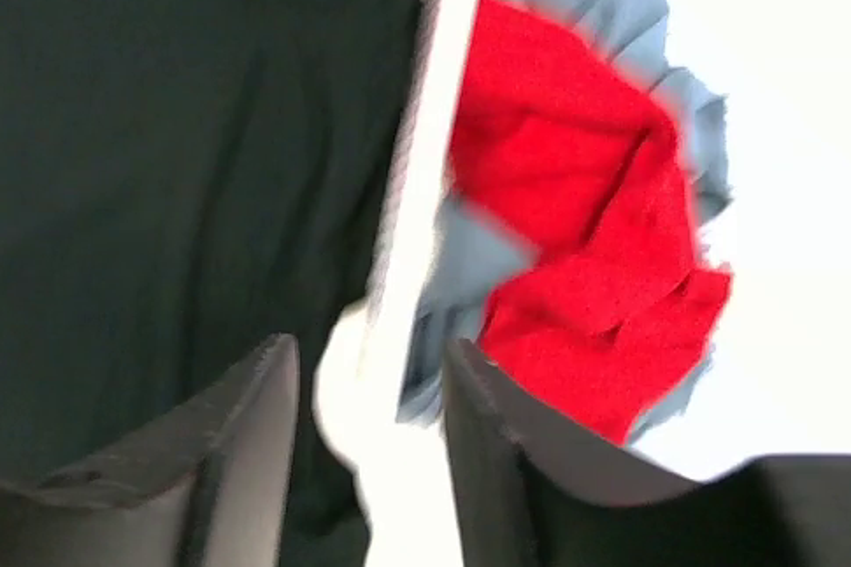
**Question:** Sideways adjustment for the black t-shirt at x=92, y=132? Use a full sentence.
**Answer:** To be in line with the black t-shirt at x=92, y=132, the fingertips should slide 5.2 in left.

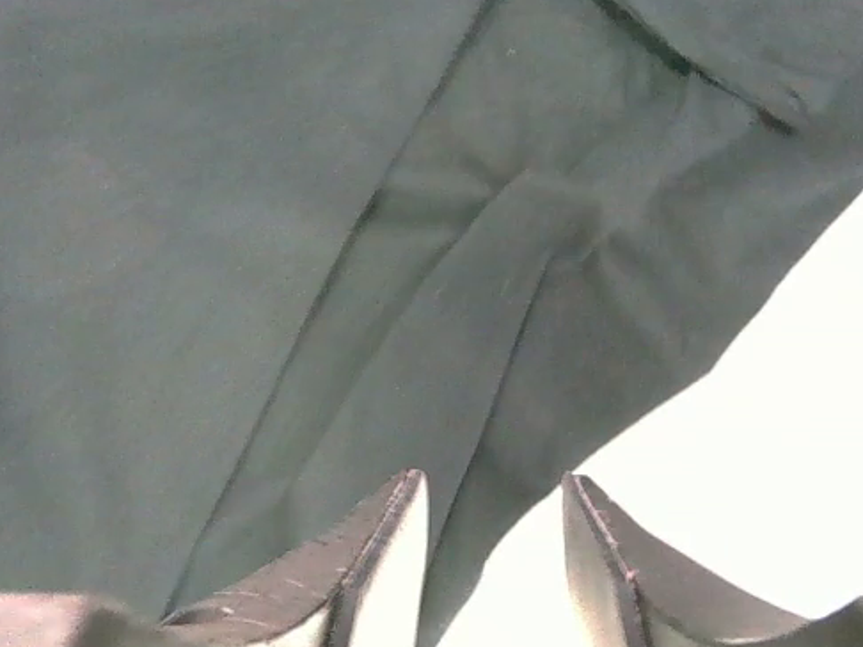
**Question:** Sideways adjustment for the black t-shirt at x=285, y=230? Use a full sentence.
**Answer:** To be in line with the black t-shirt at x=285, y=230, the fingertips should slide 2.8 in left.

